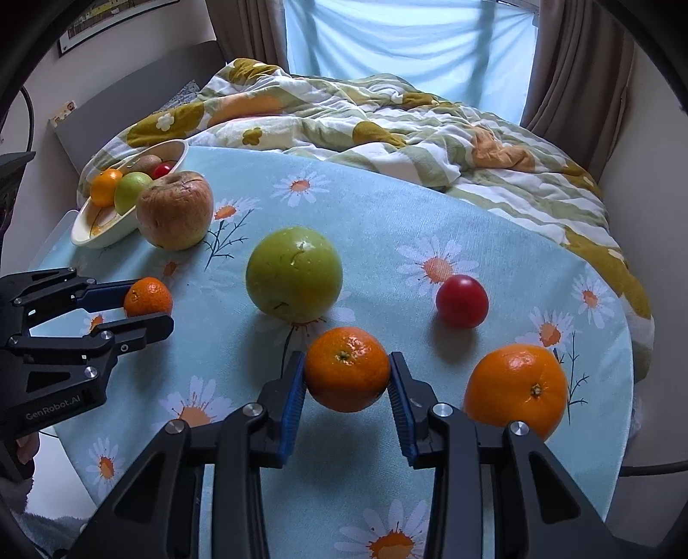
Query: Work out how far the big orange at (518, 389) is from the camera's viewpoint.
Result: 9.2 centimetres.
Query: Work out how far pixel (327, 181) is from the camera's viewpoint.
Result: 23.6 centimetres.
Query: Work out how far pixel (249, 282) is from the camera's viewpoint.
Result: 13.6 centimetres.
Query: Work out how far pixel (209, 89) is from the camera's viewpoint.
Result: 75.9 centimetres.
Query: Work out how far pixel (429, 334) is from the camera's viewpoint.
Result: 15.4 centimetres.
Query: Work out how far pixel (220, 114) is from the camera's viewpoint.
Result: 67.7 centimetres.
